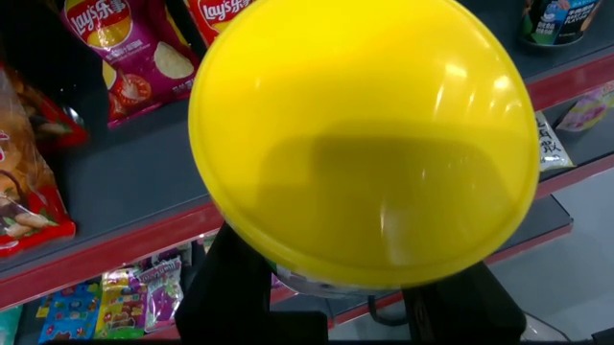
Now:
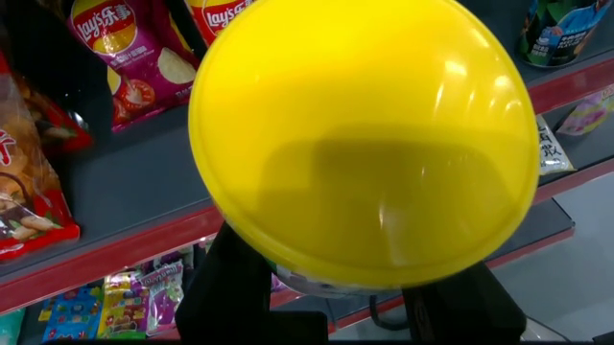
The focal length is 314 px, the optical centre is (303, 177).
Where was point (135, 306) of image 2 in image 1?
[133, 302]
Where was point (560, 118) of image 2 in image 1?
[560, 114]
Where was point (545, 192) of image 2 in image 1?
[544, 188]
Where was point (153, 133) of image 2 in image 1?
[150, 129]
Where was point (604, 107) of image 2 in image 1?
[605, 103]
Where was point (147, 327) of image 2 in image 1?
[145, 323]
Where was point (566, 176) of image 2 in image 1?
[565, 173]
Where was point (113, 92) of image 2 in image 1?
[109, 87]
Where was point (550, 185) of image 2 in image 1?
[549, 181]
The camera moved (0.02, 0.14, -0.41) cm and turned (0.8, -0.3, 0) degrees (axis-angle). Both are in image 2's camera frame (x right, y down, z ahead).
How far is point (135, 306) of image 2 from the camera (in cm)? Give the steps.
Match in image 1: (133, 302)
Lens distortion: small
With the camera's turn undone = (133, 302) rotated by (-0.8, 0.3, 0) degrees = (134, 307)
Disparity in x = 134 - 135 = -1 px, too small to triangulate
Depth ≈ 69.8 cm
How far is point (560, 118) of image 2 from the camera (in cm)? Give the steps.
Match in image 1: (560, 114)
Lens distortion: small
With the camera's turn undone = (560, 114) rotated by (-0.8, 0.3, 0) degrees = (562, 118)
Disparity in x = 562 - 560 = 2 px, too small to triangulate
Depth ≈ 75.8 cm
